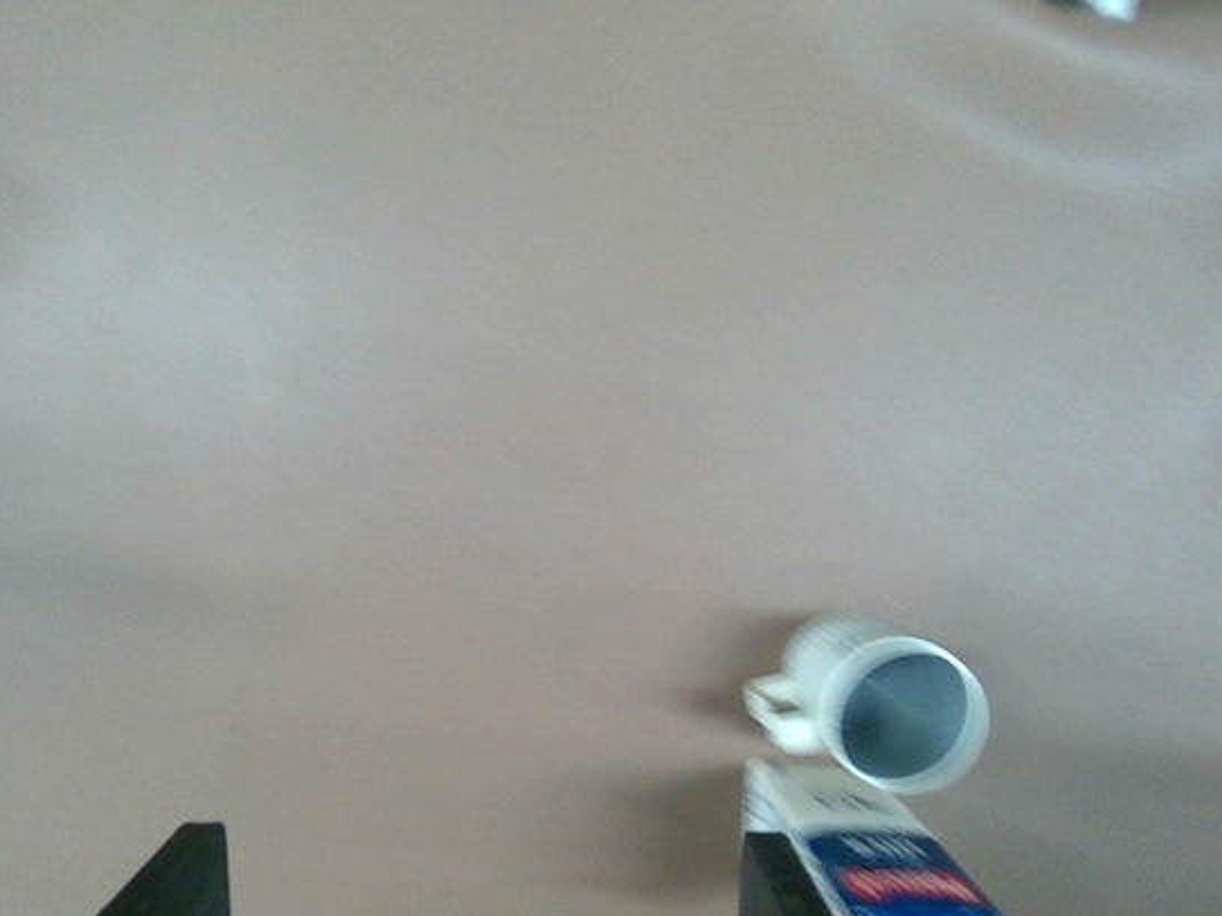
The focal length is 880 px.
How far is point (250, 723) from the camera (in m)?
0.575
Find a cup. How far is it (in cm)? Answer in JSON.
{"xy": [831, 698], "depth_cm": 47.2}
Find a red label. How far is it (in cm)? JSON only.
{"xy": [876, 887], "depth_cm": 41.2}
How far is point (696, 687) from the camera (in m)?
0.566
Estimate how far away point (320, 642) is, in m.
0.567
